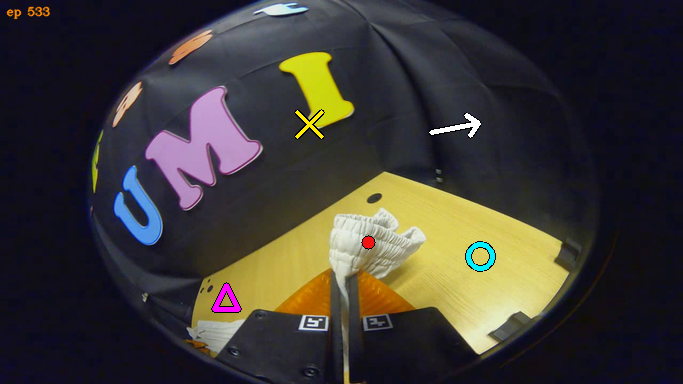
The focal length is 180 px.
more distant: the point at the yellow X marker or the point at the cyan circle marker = The point at the yellow X marker.
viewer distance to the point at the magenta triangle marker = 0.41 meters.
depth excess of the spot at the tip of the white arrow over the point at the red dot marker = 0.30 meters.
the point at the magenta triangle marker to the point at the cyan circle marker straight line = 0.76 meters.
